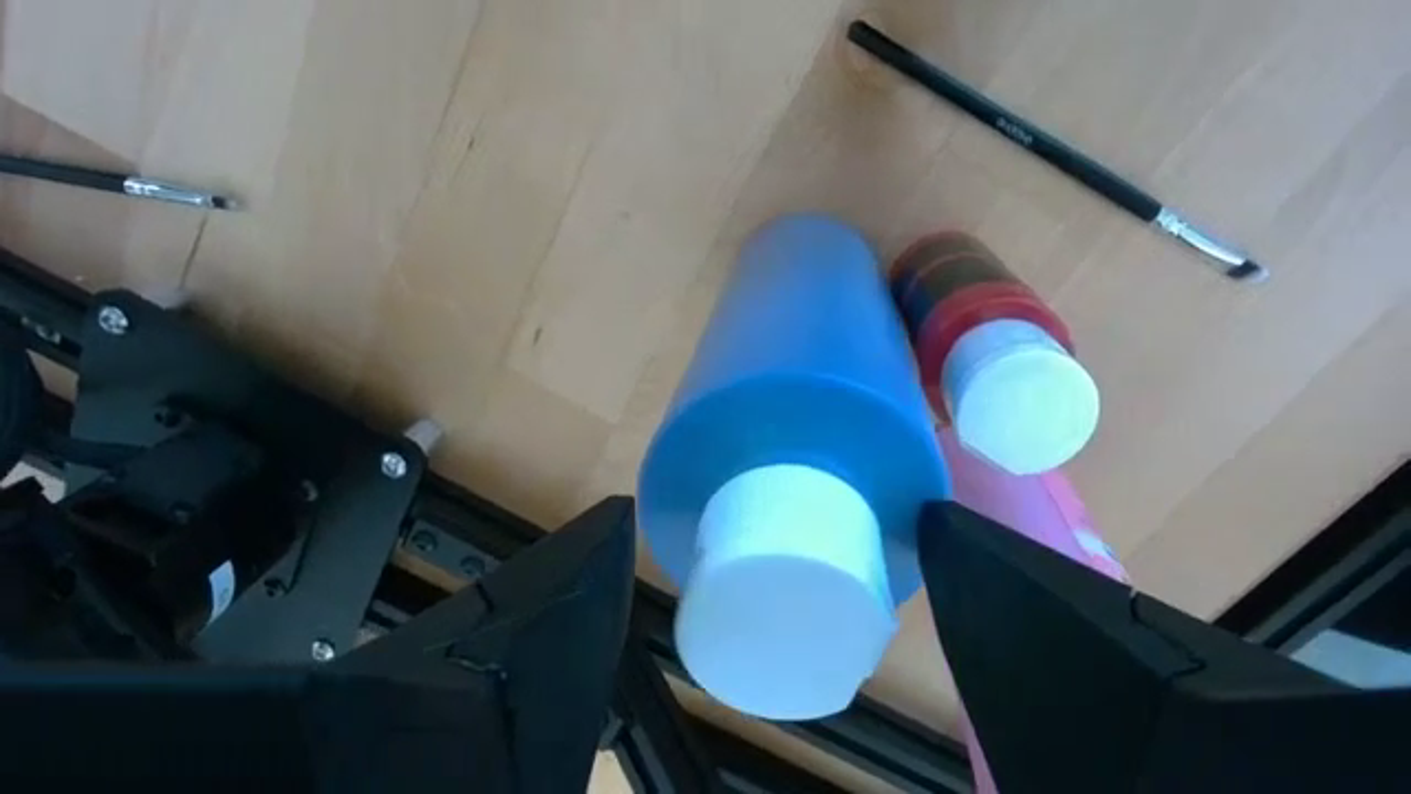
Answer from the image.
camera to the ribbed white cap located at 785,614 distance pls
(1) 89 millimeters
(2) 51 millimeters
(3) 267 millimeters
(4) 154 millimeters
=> 1
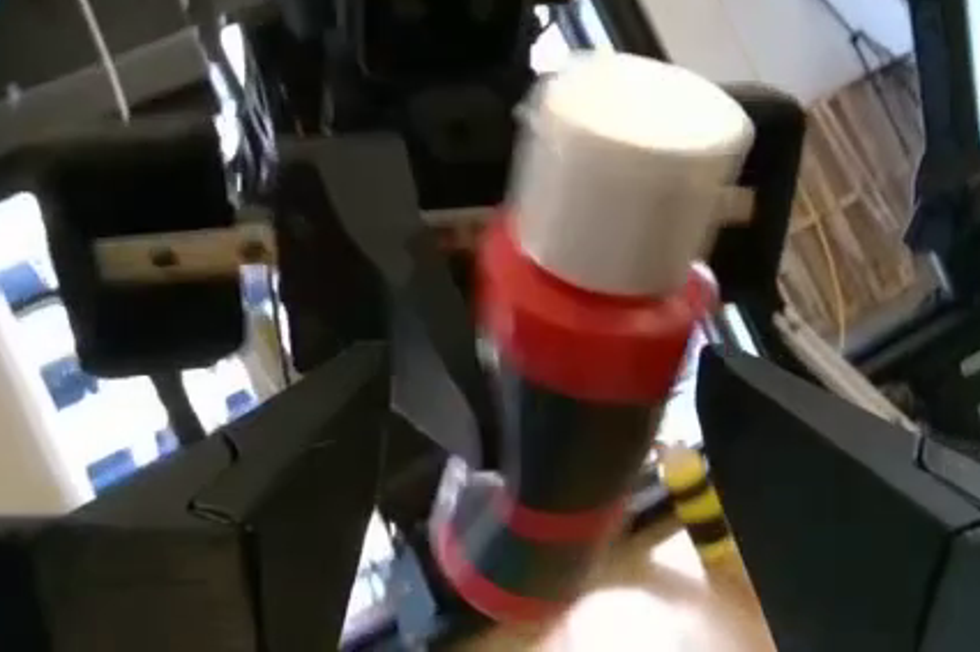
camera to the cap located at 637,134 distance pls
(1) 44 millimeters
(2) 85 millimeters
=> 2
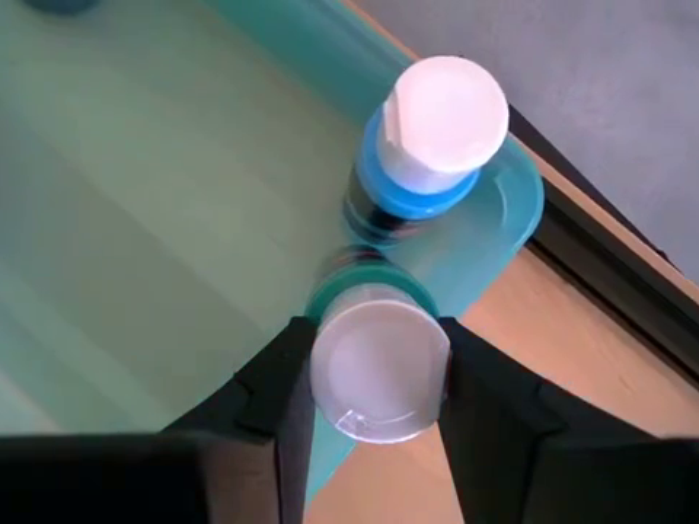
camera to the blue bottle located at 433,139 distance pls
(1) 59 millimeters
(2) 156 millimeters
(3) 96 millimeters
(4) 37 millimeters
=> 3
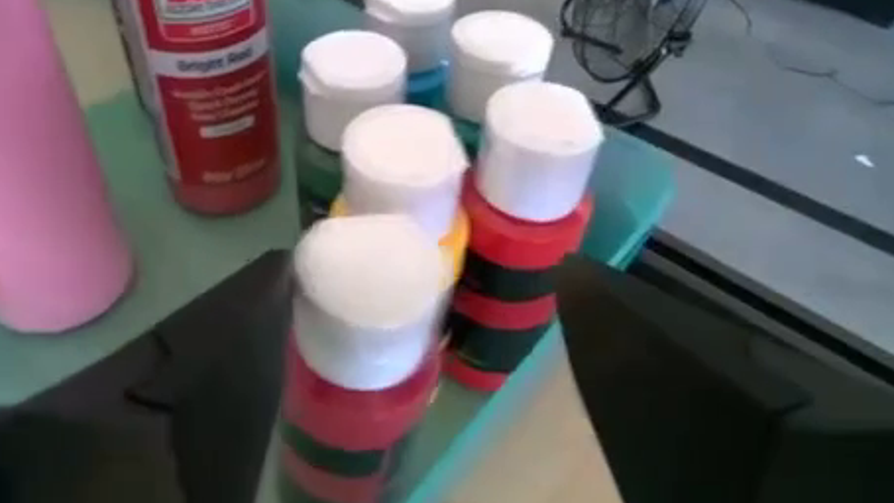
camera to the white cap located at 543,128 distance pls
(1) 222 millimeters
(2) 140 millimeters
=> 2
